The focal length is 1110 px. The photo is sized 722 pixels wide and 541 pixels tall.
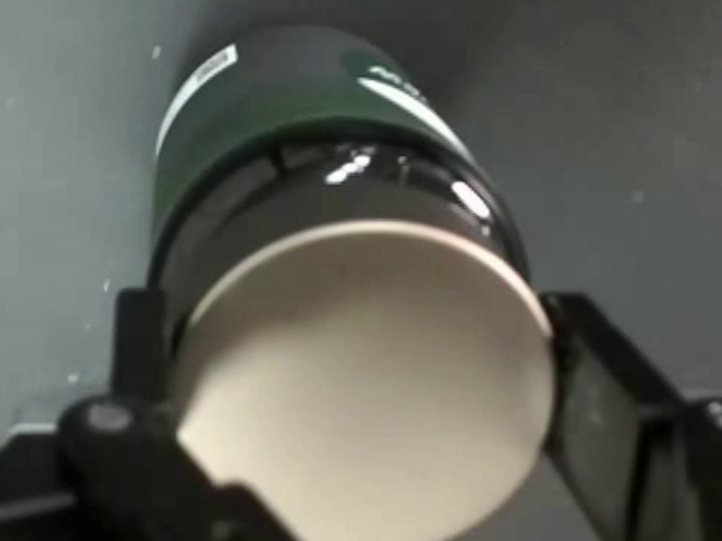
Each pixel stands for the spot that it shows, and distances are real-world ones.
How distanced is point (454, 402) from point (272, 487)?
0.097ft

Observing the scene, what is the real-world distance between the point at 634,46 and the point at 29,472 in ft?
0.68

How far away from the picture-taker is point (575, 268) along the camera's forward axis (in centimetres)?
29.7

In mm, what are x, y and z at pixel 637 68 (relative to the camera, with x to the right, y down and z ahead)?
(65, -49, 283)

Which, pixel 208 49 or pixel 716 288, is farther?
pixel 716 288

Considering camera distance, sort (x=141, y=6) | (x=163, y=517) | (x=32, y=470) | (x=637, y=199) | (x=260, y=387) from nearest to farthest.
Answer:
(x=163, y=517)
(x=32, y=470)
(x=260, y=387)
(x=141, y=6)
(x=637, y=199)

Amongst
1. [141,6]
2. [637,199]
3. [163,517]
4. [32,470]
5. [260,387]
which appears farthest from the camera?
[637,199]

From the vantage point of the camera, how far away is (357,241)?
0.16m

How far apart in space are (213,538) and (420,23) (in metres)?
0.20

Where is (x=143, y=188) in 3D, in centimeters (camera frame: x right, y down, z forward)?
(-5.4, -2.1, 27.5)

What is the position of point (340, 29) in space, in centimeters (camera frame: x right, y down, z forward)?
(-0.5, -5.8, 26.9)

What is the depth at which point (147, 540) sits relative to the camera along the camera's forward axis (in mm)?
95

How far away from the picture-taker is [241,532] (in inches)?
3.81

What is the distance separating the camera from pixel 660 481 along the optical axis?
0.14 metres

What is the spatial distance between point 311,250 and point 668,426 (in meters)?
0.05

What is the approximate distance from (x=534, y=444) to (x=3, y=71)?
0.529 ft

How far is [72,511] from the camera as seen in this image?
4.43 inches

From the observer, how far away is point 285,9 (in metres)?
0.27

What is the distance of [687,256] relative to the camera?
11.82 inches

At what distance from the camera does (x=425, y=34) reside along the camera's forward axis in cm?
27.3

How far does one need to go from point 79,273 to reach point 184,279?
0.391ft

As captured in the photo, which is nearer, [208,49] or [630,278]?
[208,49]

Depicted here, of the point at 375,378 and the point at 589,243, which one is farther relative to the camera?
the point at 589,243
